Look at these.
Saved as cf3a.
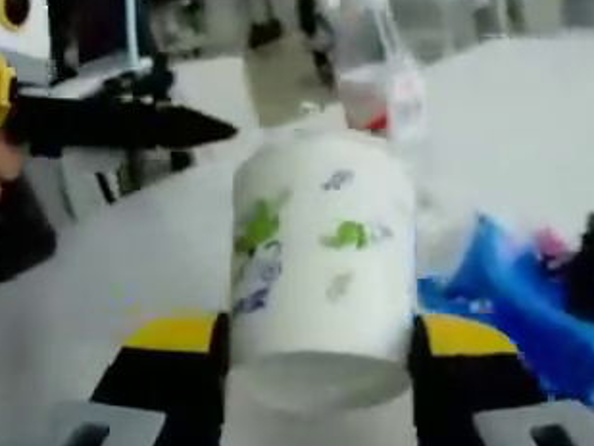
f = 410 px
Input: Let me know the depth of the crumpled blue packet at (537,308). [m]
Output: 0.159 m
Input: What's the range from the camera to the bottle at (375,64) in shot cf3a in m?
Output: 0.243 m
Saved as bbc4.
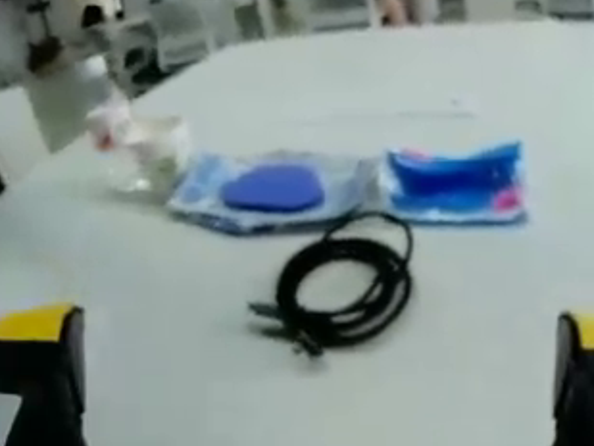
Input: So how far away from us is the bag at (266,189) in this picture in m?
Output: 0.422 m
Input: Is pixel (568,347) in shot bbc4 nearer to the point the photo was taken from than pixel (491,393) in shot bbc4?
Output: yes
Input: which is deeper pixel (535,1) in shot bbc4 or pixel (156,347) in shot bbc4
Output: pixel (535,1) in shot bbc4
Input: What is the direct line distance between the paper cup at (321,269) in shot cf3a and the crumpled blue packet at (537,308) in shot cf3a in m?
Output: 0.119 m
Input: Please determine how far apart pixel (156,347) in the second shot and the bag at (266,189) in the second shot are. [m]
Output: 0.200 m
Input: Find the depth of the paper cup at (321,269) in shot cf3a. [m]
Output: 0.101 m
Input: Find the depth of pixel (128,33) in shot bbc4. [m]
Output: 3.283 m
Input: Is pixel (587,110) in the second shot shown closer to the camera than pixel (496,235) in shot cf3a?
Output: no
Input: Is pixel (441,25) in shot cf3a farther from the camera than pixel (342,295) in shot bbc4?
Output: yes
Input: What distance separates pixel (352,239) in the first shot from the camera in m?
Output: 0.109 m
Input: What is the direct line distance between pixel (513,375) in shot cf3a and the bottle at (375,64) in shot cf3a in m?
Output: 0.214 m
